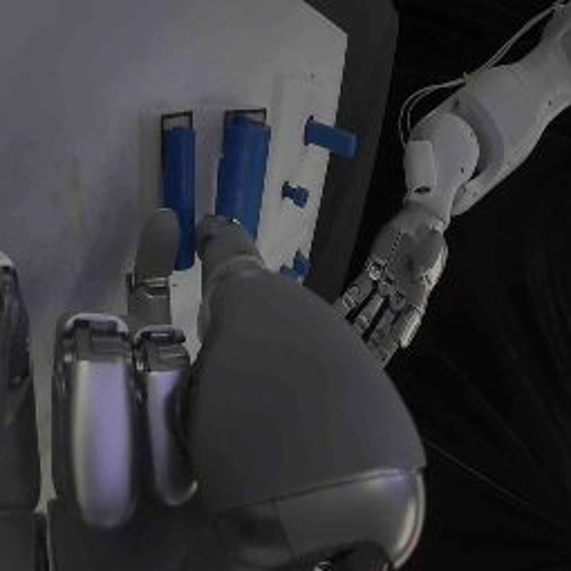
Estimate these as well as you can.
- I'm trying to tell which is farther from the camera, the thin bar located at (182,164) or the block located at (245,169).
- the block
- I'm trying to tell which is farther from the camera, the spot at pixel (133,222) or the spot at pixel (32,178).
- the spot at pixel (133,222)
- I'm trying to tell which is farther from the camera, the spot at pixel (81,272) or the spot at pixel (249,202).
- the spot at pixel (249,202)
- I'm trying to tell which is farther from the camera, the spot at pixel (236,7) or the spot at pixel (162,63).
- the spot at pixel (236,7)
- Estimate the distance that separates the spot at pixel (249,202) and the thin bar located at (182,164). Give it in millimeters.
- about 46 millimetres
